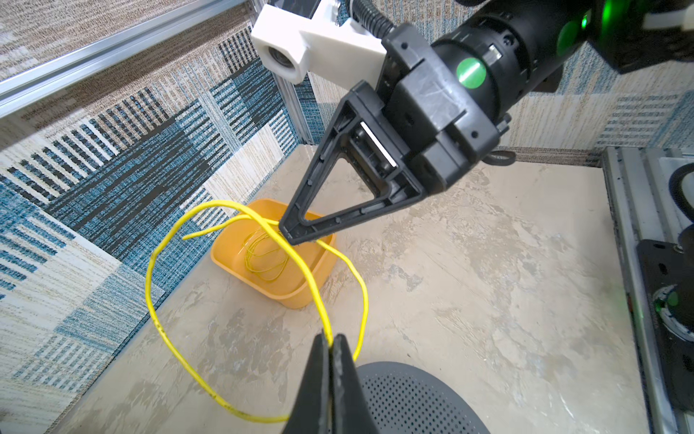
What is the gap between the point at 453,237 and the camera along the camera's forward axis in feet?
1.408

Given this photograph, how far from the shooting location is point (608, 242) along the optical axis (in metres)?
0.357

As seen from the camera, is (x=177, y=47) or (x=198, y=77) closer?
(x=177, y=47)

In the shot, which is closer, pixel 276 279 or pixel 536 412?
pixel 536 412

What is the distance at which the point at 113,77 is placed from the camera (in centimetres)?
41.9

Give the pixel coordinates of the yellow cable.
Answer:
(150, 279)

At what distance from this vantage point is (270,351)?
38.7 cm

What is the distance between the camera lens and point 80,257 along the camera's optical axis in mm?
424

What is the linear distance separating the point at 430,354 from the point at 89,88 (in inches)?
25.54

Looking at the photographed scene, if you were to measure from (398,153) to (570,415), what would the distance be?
0.346 m

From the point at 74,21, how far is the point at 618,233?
0.870 meters

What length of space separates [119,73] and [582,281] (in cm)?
78.8

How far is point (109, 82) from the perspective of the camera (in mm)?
415

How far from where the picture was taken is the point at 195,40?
51.5 cm

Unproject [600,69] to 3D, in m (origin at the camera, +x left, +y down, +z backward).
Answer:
(-0.438, -0.214, -0.396)

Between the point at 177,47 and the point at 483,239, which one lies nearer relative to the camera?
the point at 483,239

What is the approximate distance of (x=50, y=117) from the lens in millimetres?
367

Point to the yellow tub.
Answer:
(226,263)

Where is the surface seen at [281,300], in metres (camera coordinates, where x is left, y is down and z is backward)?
(0.081, 0.132, -0.378)
